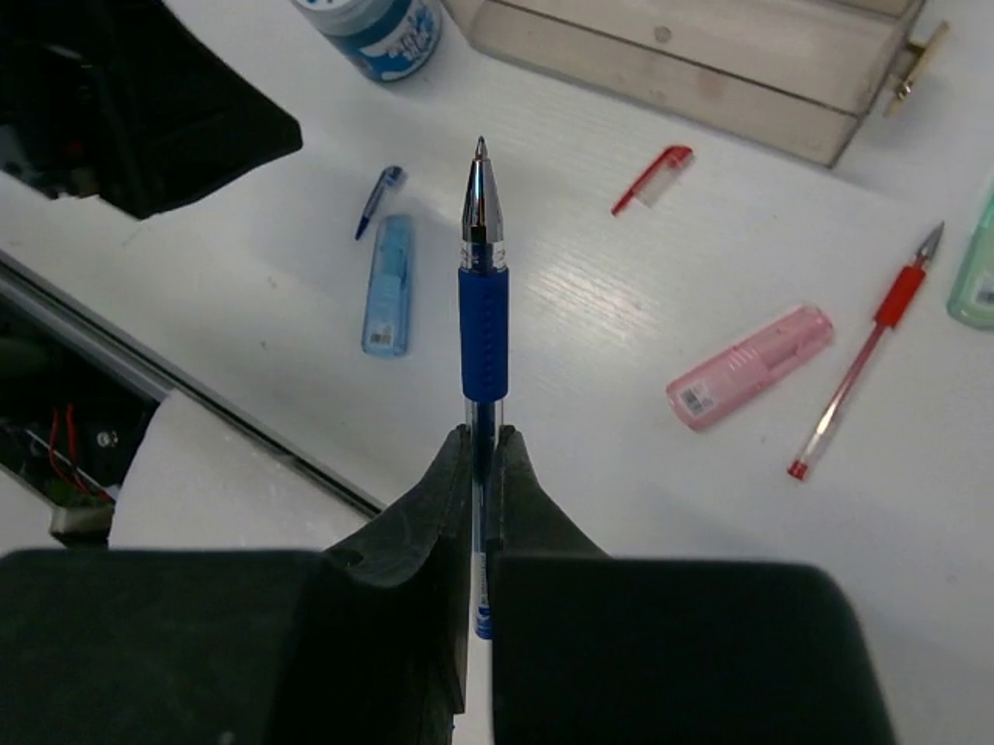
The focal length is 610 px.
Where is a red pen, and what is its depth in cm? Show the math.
Location: (906, 287)
Edges: (794, 477), (942, 224)
Span in the image = √((942 − 794)² + (477 − 224)²) = 293 px
Real span ≈ 13.7 cm
Distance = focal length × real span ÷ span in the image = 610 × 13.7 ÷ 293 = 28.5 cm
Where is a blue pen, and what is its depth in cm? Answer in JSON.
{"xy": [485, 280], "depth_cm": 12.3}
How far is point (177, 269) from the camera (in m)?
0.42
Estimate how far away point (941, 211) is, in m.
0.28
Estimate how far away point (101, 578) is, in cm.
3.3
